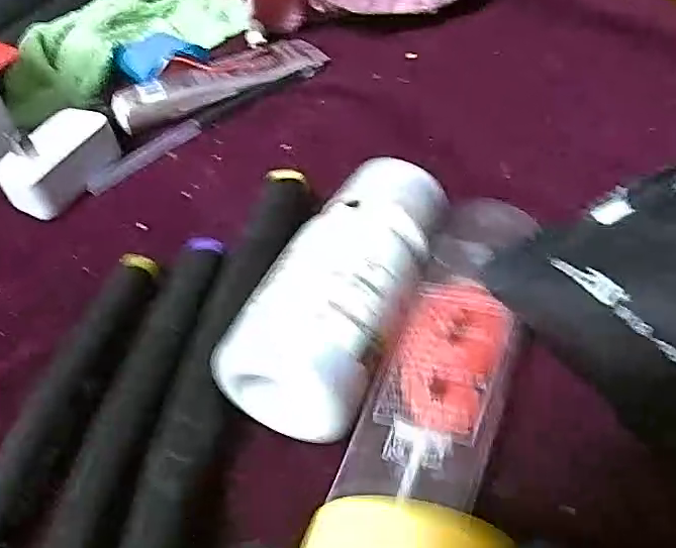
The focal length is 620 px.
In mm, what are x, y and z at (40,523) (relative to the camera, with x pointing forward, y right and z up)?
(143, -82, -63)

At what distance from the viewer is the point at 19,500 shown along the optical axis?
0.463 ft

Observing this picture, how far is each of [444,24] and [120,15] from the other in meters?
0.205

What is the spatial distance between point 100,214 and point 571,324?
0.191 meters

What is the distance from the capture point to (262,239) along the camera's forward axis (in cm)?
18.5

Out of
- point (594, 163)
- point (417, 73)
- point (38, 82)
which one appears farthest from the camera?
point (38, 82)

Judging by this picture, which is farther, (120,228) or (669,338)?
(120,228)

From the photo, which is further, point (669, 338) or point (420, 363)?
point (420, 363)

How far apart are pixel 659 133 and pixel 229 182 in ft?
0.543

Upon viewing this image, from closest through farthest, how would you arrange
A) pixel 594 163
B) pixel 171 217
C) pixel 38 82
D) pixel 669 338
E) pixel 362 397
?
1. pixel 669 338
2. pixel 362 397
3. pixel 594 163
4. pixel 171 217
5. pixel 38 82

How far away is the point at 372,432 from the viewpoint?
0.133 meters

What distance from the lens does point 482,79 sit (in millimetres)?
258

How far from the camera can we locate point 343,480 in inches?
4.95

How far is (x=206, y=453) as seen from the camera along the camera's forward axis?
0.139 meters

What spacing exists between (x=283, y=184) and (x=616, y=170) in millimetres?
115

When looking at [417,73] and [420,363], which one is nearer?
[420,363]

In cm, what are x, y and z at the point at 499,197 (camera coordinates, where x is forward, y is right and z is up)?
(20.0, 5.3, 2.7)

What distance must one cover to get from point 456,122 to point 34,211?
0.178 m

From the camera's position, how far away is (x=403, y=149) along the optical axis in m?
0.228

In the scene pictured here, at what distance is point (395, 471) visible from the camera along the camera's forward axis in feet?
0.415

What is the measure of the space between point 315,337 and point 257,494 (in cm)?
4.2

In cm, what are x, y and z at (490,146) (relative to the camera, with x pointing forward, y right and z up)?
(22.1, 5.5, 4.8)

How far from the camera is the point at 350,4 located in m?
0.290
